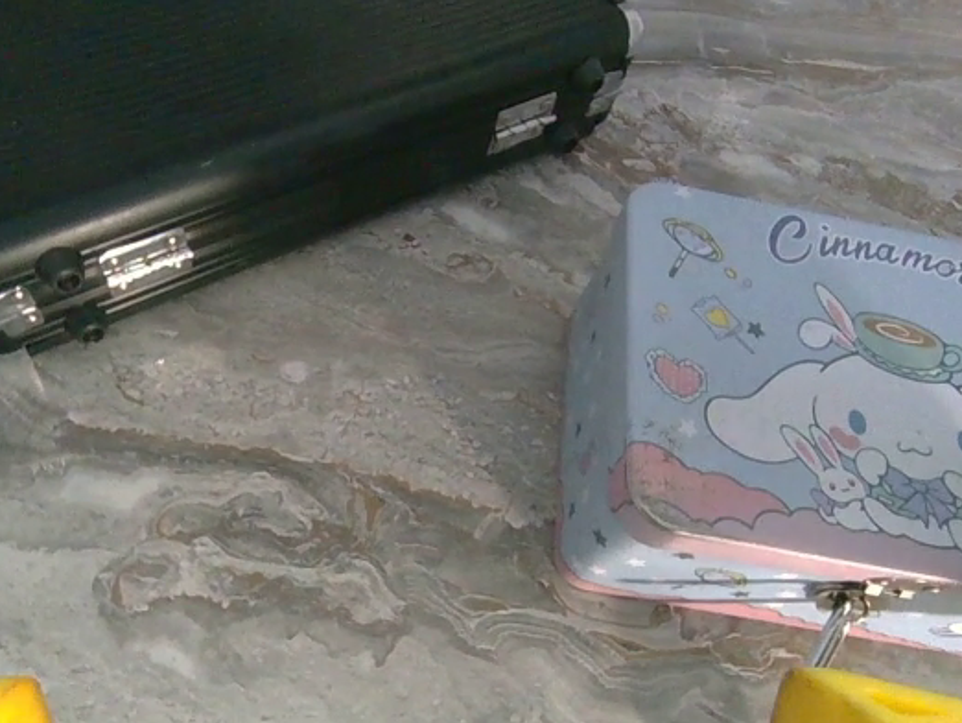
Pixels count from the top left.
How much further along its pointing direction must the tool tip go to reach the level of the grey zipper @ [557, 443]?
This image doesn't seem to have a grey zipper in it.

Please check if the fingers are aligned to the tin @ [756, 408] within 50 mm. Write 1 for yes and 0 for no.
0

